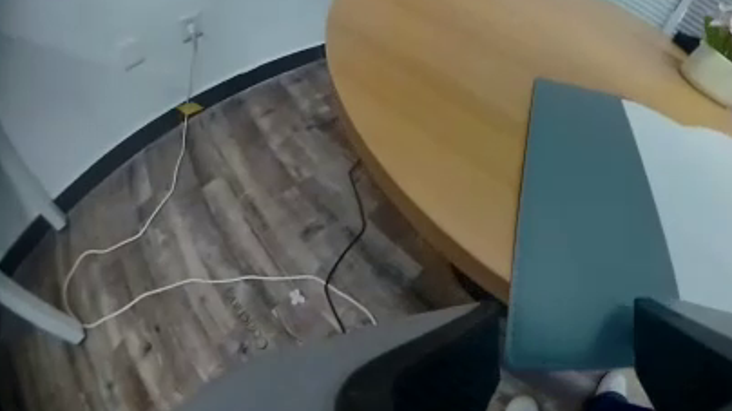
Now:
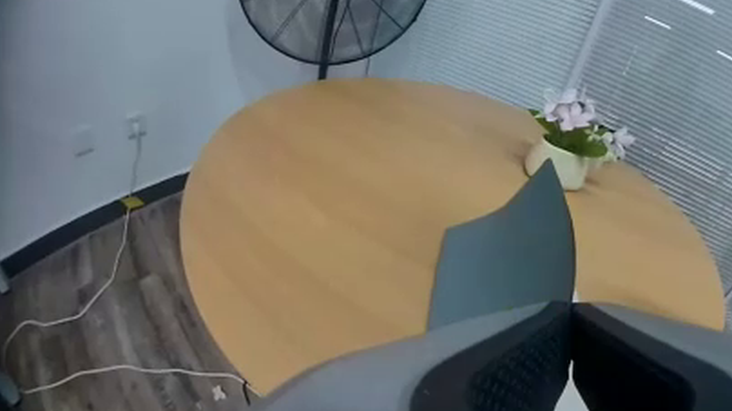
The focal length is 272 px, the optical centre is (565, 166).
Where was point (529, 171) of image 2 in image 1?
[690, 78]
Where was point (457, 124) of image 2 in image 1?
[601, 16]
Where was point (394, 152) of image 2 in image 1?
[573, 33]
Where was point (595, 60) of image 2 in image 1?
out of view
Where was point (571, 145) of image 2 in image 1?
out of view
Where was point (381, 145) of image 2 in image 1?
[555, 23]
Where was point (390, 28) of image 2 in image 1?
out of view
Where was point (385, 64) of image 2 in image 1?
out of view
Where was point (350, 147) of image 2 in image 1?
[526, 19]
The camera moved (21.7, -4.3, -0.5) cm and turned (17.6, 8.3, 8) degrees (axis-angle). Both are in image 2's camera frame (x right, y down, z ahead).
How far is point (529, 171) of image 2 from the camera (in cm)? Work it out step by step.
In image 1: (690, 78)
Lens distortion: too large to triangulate
Depth ≈ 52.4 cm
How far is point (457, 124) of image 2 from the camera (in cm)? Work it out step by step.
In image 1: (601, 16)
Lens distortion: too large to triangulate
Depth ≈ 62.1 cm
